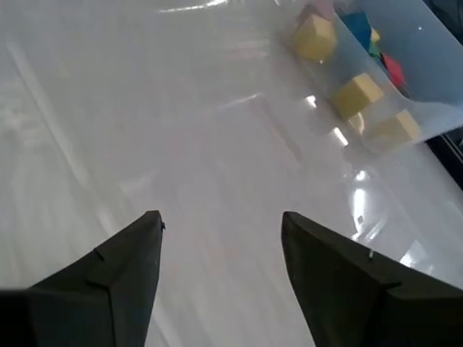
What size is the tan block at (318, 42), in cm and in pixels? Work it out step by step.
Real size ≈ 4.3 cm
Opposite edges: (301, 24), (329, 53)
Size in the image = √((329 − 301)² + (53 − 24)²) = 40 px
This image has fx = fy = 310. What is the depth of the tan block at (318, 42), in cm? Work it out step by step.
Distance from the camera = focal length × real size ÷ size in the image = 310 × 4.3 ÷ 40 = 33.3 cm
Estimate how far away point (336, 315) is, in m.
0.075
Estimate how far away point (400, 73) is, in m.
0.363
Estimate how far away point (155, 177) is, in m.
0.202
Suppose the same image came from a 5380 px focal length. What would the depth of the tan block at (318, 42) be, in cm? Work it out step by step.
Distance from the camera = focal length × real size ÷ size in the image = 5380 × 4.3 ÷ 40 = 578.4 cm
